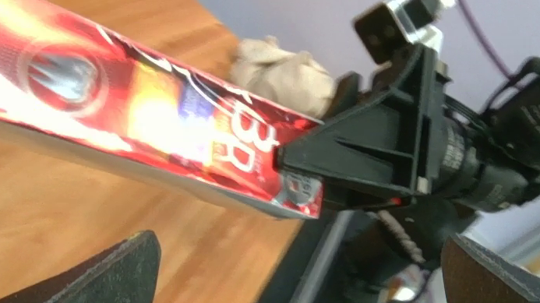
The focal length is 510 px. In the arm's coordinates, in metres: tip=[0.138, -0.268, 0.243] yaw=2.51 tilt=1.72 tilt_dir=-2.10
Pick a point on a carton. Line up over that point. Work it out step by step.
Carton: pixel (89, 103)
Going straight down, the gripper lands: below the image
Gap right in the image ≈ -0.072 m
Gap up in the image ≈ 0.087 m
Image right, in the arm's axes = (cos(yaw), sin(yaw)) = (cos(2.51), sin(2.51)) = (-0.807, 0.590)
Image up, in the arm's axes = (-sin(yaw), cos(yaw)) = (-0.590, -0.807)
Move = gap right * image right + gap up * image up = -0.072 * (-0.807, 0.590) + 0.087 * (-0.590, -0.807) = (0.007, -0.113) m
Target = tip + move = (0.138, -0.268) + (0.007, -0.113) = (0.145, -0.381) m
Distance to move = sqrt(0.007^2 + (-0.113)^2) = 0.113 m
Lined up before the move (within 0.02 m)? 0.113 >= 0.02, so no
